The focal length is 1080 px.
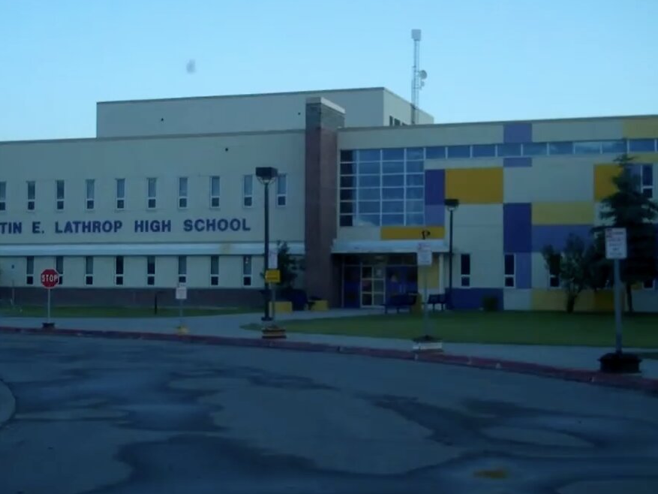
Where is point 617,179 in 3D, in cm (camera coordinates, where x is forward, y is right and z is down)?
(4991, 1318, -307)

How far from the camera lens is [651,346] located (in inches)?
1099

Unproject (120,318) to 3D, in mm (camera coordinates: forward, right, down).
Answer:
(44866, -8709, 2994)

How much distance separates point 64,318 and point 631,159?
2722 centimetres

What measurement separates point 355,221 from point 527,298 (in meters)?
9.82

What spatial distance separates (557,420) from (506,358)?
31.6 ft

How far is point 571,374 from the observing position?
20915mm

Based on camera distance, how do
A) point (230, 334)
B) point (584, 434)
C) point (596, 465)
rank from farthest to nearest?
point (230, 334) > point (584, 434) > point (596, 465)

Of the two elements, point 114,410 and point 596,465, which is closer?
point 596,465

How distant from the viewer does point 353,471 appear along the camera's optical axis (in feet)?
34.5

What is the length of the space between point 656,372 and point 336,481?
12516mm

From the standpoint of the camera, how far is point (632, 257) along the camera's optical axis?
1956 inches

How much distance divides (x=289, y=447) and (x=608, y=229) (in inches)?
446

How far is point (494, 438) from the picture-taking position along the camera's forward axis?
12888mm

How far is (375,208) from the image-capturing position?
187 feet

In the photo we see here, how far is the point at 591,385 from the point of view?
64.7 ft

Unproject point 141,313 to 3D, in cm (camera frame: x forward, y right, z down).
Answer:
(5065, -883, 313)

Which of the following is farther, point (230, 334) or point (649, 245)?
point (649, 245)

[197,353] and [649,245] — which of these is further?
[649,245]

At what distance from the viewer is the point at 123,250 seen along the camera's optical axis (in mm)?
59756

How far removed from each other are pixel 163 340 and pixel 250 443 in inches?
805

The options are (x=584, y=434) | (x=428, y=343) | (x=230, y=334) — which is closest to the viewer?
(x=584, y=434)

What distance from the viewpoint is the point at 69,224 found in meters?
61.3
